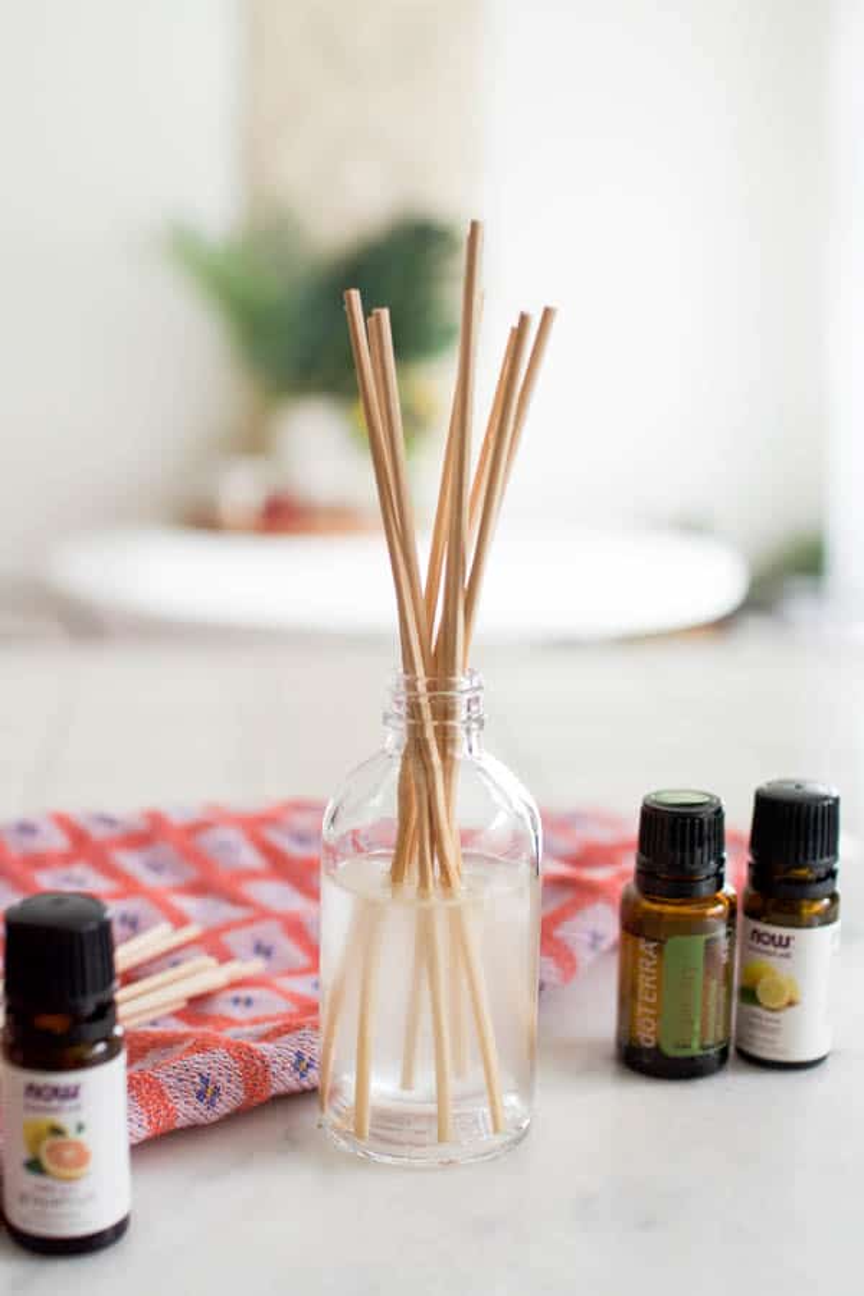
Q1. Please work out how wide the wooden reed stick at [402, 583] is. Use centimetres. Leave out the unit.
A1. 0.3

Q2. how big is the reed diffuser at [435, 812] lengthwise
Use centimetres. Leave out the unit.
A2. 21.0

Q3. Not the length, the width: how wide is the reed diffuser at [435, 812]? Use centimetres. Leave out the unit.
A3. 4.7

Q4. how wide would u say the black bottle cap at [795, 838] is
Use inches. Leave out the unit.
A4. 0.8

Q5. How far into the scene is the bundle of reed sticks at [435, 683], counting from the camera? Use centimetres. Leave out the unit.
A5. 52.8

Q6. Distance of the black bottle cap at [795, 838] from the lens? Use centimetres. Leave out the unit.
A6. 57.0

